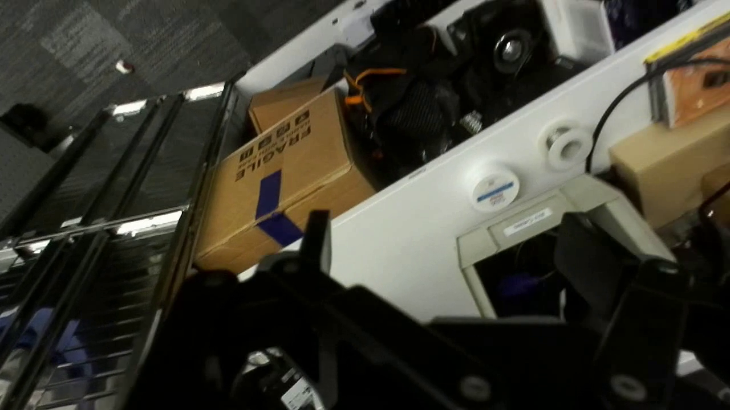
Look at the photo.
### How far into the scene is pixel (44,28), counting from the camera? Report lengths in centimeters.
about 148.3 cm

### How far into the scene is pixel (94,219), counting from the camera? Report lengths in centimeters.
about 85.6 cm

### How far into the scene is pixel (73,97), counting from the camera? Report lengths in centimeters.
about 161.8 cm

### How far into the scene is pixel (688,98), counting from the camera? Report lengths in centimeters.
about 46.6 cm

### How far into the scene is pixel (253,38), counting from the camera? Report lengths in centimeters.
about 156.8 cm

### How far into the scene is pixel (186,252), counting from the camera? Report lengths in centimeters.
about 74.0 cm

